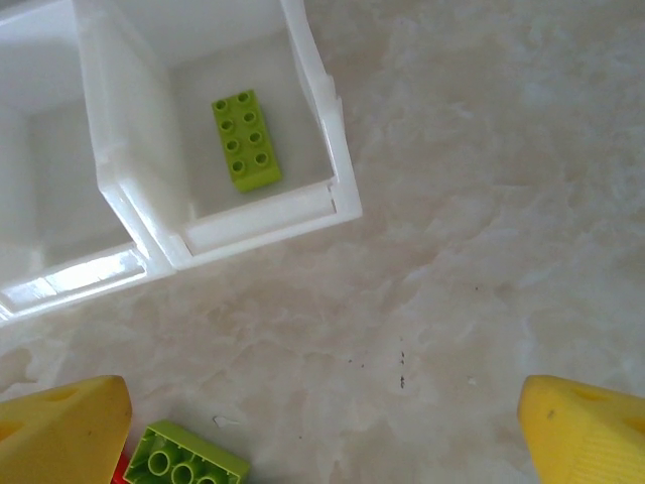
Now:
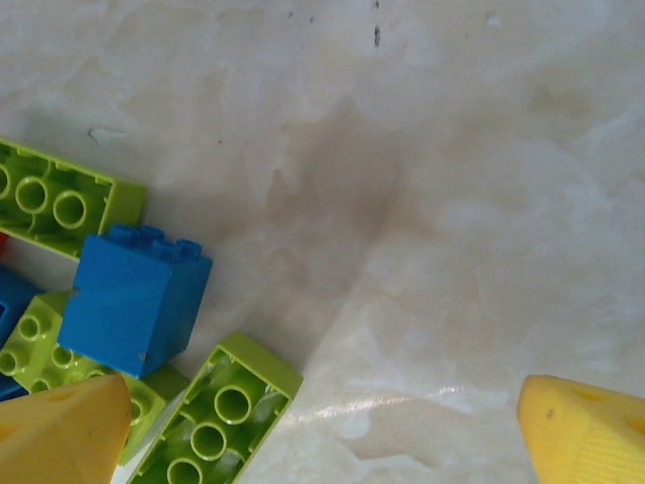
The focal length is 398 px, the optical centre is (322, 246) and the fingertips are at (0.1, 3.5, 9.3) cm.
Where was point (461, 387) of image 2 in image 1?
out of view
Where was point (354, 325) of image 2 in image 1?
out of view
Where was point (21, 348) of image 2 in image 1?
out of view
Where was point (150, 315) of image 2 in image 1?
out of view
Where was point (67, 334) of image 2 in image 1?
out of view
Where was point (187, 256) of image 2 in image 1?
out of view
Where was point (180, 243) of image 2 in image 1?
out of view
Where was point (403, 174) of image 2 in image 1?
[418, 474]
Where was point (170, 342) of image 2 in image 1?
out of view
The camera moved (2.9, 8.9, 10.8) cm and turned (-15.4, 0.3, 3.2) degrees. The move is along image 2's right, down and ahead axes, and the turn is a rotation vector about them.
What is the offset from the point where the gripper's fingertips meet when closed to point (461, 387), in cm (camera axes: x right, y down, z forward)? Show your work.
Match in image 1: out of view, so can't triangulate
Depth ~ 14.3 cm
Right of the camera = (x - centre x) * depth / focal length = (461 - 322) * 14.3 / 398 = 5.0 cm
Down from the camera = (y - centre y) * depth / focal length = (387 - 246) * 14.3 / 398 = 5.1 cm
From the fingertips = (right, down, depth) - fingertips = (5.0, 5.1, 14.3) - (0.1, 3.5, 9.3) = (4.9, 1.6, 5.0) cm
Is that point where the fingertips would close? no
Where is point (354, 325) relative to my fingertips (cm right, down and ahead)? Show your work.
Match in image 1: out of view, so can't triangulate
Depth ~ 14.8 cm
Right of the camera = (x - centre x) * depth / focal length = (354 - 322) * 14.8 / 398 = 1.2 cm
Down from the camera = (y - centre y) * depth / focal length = (325 - 246) * 14.8 / 398 = 2.9 cm
From the fingertips = (right, down, depth) - fingertips = (1.2, 2.9, 14.8) - (0.1, 3.5, 9.3) = (1.1, -0.6, 5.5) cm
Is that point where the fingertips would close? no
